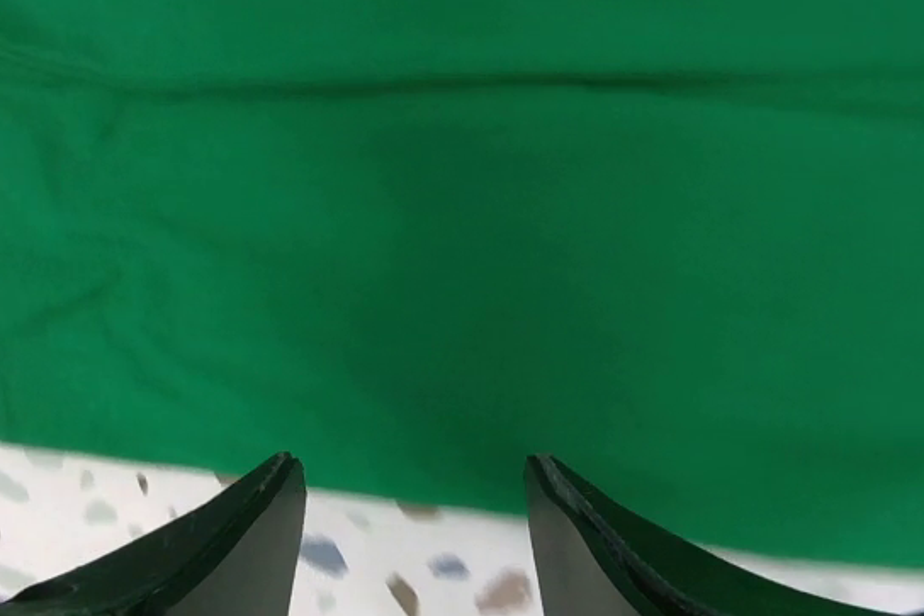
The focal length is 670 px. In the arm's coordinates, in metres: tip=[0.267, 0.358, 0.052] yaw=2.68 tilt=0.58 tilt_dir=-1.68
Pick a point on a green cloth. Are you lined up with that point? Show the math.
Green cloth: at (413, 229)
Where the gripper would land: (442, 410)
Offset right in the picture ≈ -0.008 m
Offset up in the picture ≈ 0.049 m
Picture right, in the arm's axes = (cos(yaw), sin(yaw)) = (cos(2.68), sin(2.68)) = (-0.895, 0.445)
Picture up, in the arm's axes = (-sin(yaw), cos(yaw)) = (-0.445, -0.895)
Move = offset right · picture right + offset up · picture up = -0.008 · (-0.895, 0.445) + 0.049 · (-0.445, -0.895) = (-0.015, -0.047) m
Target = tip + move = (0.267, 0.358) + (-0.015, -0.047) = (0.252, 0.311) m
Distance to move = √((-0.015)² + (-0.047)²) = 0.049 m
Lined up (within 0.02 m)? 0.049 ≥ 0.02, so no
